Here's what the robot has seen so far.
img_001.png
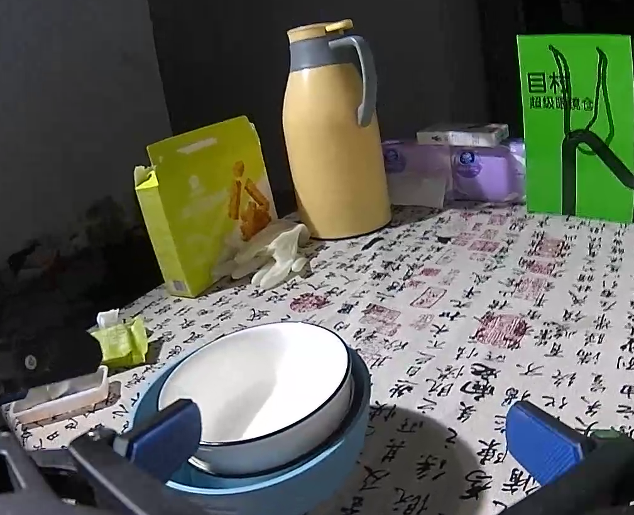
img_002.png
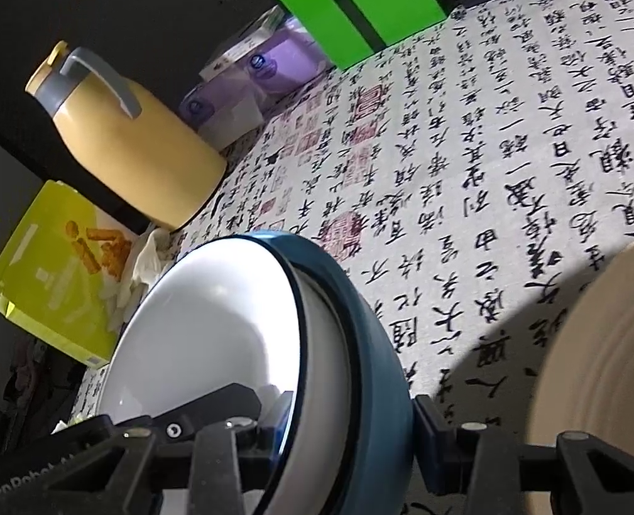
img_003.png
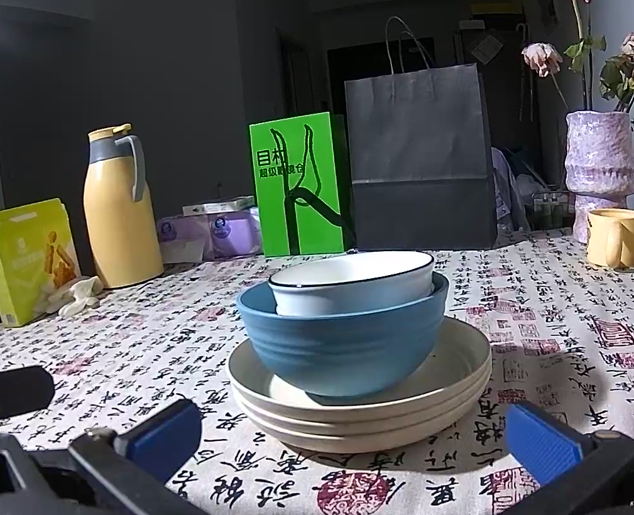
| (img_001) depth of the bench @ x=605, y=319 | 0.4 m |
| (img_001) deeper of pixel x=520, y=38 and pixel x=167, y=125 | Pixel x=167, y=125 |
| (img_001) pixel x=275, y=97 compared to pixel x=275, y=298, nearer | Pixel x=275, y=298 |
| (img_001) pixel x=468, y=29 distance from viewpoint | 3.0 m |
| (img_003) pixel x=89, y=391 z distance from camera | 0.4 m |
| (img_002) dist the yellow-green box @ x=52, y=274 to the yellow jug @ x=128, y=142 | 0.2 m |
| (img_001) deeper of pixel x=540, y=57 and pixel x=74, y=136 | Pixel x=74, y=136 |
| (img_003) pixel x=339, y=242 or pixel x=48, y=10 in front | Pixel x=339, y=242 |
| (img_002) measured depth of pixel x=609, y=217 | 0.2 m |
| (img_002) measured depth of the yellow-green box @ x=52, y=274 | 0.6 m |
